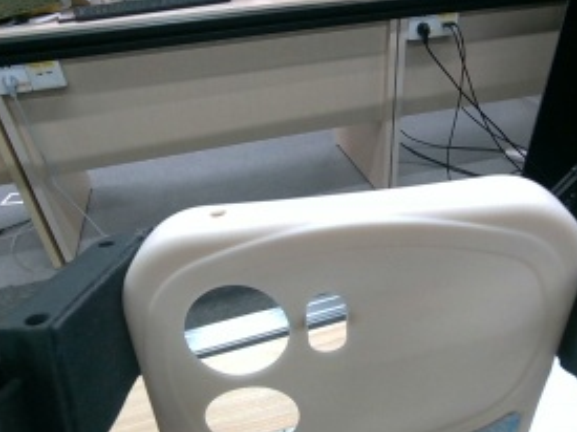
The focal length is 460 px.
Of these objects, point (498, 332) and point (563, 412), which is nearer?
point (498, 332)

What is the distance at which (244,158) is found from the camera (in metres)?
2.163

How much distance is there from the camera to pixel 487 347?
8.5 cm

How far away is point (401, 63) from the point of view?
4.764 ft

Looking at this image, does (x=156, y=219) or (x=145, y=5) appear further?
(x=156, y=219)

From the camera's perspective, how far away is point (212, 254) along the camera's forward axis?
76 millimetres

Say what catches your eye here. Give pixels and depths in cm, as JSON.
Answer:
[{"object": "phone case", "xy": [391, 282], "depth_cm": 7.8}]

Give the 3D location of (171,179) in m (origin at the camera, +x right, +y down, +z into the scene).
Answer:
(-0.522, -0.163, 2.063)

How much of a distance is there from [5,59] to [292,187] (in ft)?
3.895

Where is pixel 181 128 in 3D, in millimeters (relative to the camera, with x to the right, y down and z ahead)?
(-334, -273, 1447)

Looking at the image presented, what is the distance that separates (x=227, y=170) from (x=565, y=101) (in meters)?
1.351

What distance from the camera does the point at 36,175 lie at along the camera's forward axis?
1.414 meters

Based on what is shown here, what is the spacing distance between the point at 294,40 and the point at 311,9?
477 mm

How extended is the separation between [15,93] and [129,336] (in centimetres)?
141.4

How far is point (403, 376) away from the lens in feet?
0.283

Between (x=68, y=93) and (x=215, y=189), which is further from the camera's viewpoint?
(x=215, y=189)

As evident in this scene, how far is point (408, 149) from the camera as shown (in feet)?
6.602

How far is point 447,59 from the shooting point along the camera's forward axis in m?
1.463
